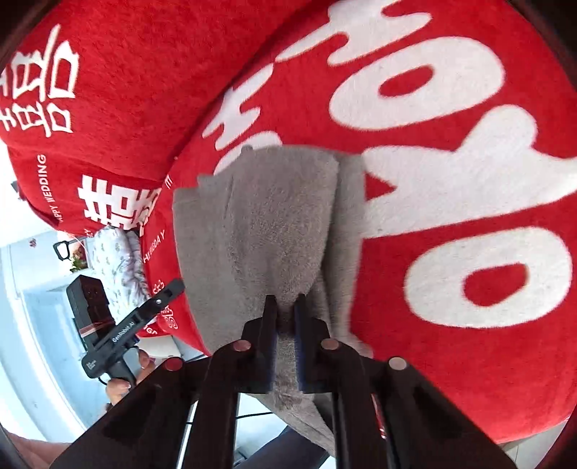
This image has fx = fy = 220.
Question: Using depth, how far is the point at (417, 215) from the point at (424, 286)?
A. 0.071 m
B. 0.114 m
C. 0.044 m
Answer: C

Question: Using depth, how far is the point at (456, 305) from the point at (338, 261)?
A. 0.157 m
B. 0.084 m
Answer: B

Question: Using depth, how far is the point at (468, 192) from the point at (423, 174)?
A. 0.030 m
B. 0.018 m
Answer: A

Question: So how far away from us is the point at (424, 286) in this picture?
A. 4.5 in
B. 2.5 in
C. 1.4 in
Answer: A

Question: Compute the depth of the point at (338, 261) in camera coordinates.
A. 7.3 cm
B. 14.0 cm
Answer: B

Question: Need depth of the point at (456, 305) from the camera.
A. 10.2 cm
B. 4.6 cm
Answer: A

